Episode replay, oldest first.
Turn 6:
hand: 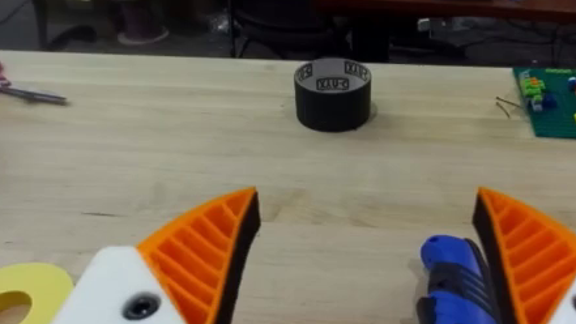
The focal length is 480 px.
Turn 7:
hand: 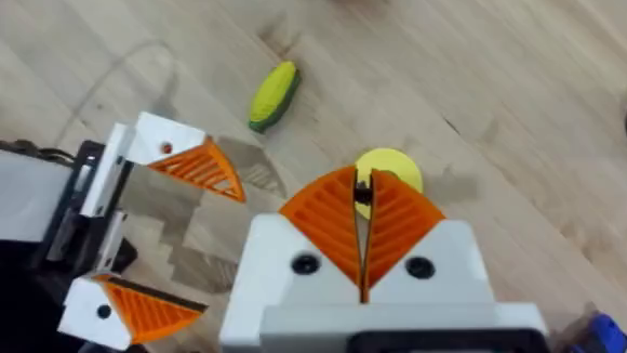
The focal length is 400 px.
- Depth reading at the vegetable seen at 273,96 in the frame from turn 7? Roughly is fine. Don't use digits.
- forty-five centimetres
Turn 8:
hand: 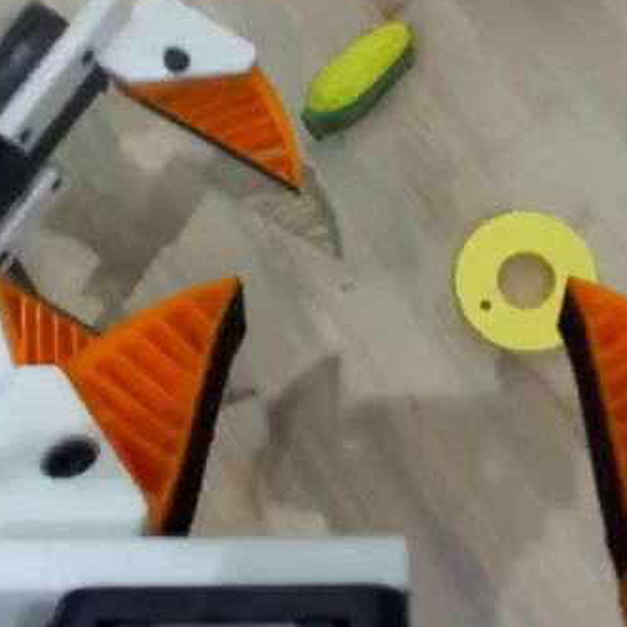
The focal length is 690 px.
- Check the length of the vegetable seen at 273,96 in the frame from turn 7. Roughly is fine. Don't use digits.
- nine centimetres
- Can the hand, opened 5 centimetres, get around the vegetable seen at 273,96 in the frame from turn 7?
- yes
